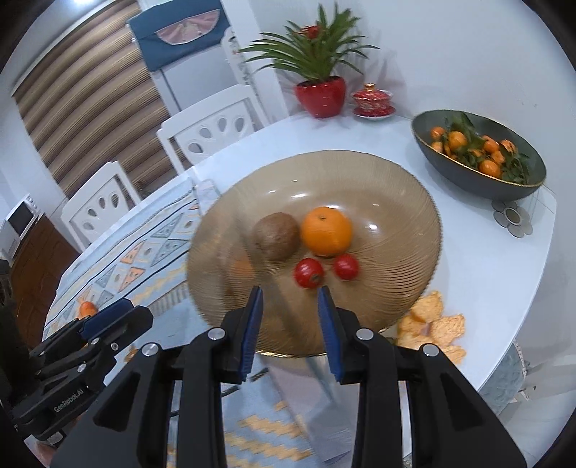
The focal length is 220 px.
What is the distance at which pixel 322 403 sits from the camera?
0.150 m

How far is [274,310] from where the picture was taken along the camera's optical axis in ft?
0.758

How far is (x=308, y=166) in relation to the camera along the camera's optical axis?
1.012ft

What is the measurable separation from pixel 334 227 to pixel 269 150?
1.204ft

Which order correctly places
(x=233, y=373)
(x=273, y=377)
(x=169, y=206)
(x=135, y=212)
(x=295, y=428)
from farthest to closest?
(x=135, y=212)
(x=169, y=206)
(x=273, y=377)
(x=295, y=428)
(x=233, y=373)

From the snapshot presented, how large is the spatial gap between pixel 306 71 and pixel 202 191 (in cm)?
42.8

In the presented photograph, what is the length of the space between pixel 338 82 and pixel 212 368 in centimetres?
66.0

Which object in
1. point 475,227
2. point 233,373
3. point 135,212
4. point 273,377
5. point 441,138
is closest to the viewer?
point 233,373

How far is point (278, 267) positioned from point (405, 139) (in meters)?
0.390

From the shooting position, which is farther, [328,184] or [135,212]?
[135,212]

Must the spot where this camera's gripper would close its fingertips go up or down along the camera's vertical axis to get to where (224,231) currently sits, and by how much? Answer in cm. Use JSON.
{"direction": "up", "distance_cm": 4.5}

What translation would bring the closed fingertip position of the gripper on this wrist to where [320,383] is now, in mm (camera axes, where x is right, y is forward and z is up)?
(27, 36, -92)

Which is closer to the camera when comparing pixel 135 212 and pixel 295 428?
pixel 295 428

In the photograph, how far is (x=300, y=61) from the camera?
0.456m

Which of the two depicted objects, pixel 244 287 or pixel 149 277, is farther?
pixel 149 277

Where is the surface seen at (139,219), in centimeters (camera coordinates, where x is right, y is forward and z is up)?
(-38.4, 48.1, 4.7)

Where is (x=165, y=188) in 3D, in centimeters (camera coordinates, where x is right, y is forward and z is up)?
(-36.7, 58.2, 14.9)

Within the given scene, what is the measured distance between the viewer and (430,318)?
0.169 metres

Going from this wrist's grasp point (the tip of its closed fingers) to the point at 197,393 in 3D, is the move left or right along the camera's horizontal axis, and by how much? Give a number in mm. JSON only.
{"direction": "left", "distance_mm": 27}

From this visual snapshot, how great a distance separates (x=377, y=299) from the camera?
0.659 ft

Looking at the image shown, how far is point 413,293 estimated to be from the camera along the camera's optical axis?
159 mm

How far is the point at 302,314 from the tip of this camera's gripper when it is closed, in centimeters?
10.2

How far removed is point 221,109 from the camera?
65.1 cm

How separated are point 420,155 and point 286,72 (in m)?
0.510

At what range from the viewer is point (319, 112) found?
56.7 centimetres

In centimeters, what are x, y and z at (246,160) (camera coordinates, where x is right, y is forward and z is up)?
(-10.3, 51.8, 19.1)

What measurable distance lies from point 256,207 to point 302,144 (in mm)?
268
